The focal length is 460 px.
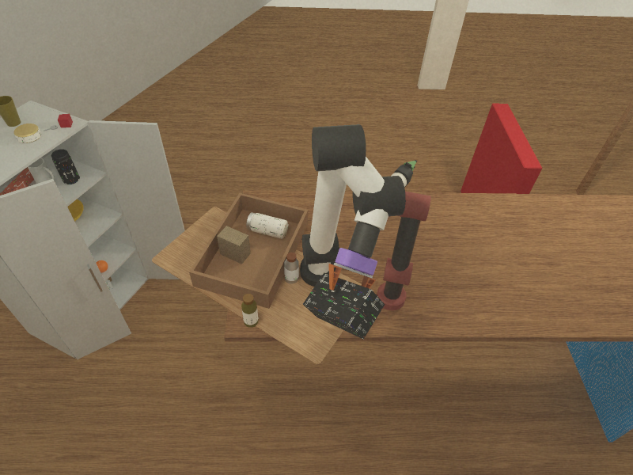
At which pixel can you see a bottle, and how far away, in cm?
[291,268], 143.6 cm

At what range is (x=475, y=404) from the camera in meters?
2.20

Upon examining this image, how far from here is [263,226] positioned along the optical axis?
1582mm

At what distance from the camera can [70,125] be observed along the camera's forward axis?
1.81 metres

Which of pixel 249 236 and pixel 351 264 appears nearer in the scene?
pixel 351 264

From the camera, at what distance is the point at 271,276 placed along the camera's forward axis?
150.7 cm

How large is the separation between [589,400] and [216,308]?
75.75 inches

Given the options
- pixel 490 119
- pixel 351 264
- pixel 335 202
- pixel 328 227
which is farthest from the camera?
pixel 490 119

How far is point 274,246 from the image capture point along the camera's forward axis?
159.4 centimetres

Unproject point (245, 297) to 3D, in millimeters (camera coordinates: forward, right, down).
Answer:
(1306, -200, 169)

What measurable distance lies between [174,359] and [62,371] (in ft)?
1.74

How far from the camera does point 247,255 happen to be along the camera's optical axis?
5.080 feet

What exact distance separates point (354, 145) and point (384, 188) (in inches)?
5.34

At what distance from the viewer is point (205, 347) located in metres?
2.35

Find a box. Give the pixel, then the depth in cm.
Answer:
[233, 245], 147.9 cm

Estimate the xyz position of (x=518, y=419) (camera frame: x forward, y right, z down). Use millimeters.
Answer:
(2161, 945, 853)

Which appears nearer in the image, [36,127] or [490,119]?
[36,127]

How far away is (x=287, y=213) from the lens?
64.88 inches

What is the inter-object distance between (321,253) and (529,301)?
695 millimetres
